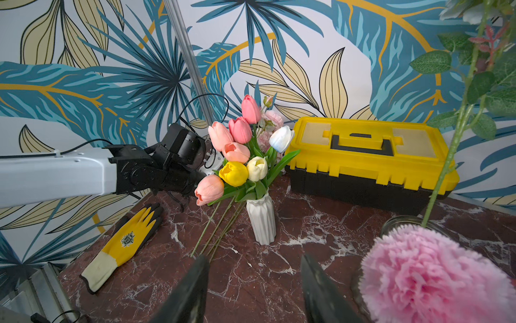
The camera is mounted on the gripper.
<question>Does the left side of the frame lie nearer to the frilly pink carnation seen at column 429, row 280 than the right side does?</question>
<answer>no</answer>
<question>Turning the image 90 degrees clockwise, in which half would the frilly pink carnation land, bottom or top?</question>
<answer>bottom</answer>
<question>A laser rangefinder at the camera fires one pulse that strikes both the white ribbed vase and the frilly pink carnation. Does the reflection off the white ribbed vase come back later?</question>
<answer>yes</answer>
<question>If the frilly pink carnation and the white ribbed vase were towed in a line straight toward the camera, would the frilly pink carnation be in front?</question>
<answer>yes</answer>
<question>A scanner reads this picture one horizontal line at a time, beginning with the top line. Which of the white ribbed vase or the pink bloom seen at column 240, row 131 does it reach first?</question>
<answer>the pink bloom</answer>
